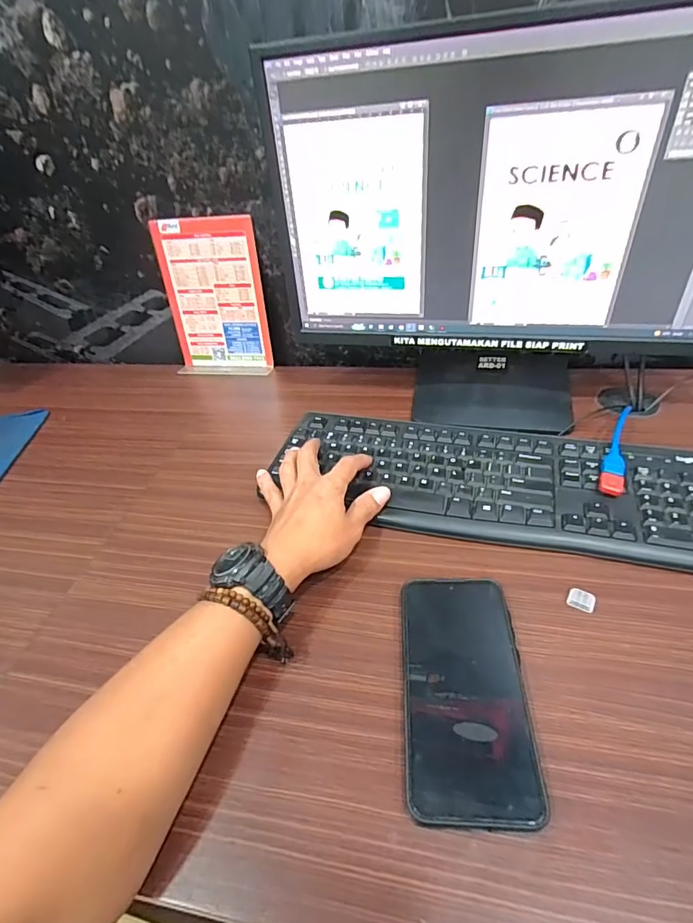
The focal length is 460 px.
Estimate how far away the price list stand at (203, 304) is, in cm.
67.3
